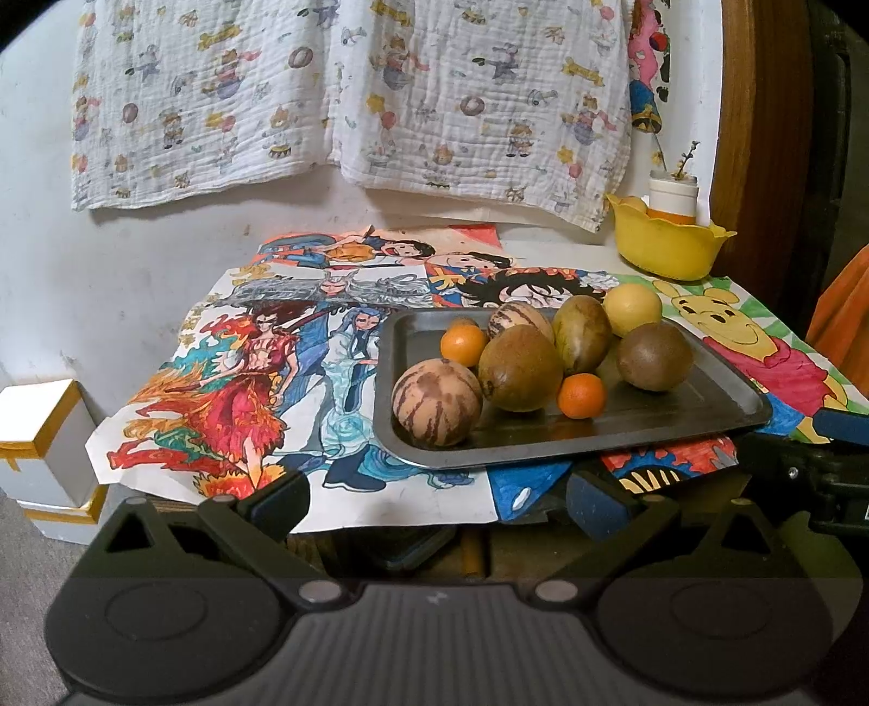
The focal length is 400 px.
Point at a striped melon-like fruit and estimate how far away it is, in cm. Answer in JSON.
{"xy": [439, 395], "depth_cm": 21.2}
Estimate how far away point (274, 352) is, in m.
0.320
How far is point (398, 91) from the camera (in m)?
0.450
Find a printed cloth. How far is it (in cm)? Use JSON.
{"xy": [493, 99], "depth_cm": 48.8}
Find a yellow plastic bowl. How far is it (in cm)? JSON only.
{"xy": [665, 249], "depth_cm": 48.9}
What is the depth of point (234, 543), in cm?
7.1
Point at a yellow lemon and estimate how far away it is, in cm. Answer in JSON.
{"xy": [631, 304], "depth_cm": 33.7}
